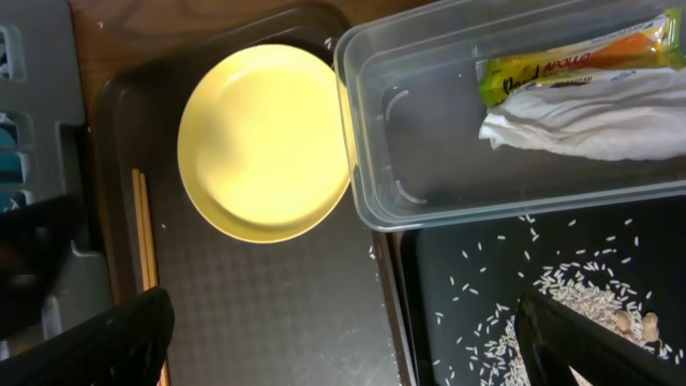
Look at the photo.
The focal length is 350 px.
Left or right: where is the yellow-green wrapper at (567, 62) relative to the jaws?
Right!
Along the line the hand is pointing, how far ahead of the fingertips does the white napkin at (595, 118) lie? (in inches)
Around 7.1 in to go.
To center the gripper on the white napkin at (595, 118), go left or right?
Looks like right.
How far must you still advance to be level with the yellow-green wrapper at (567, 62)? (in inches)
It's 8.1 in.
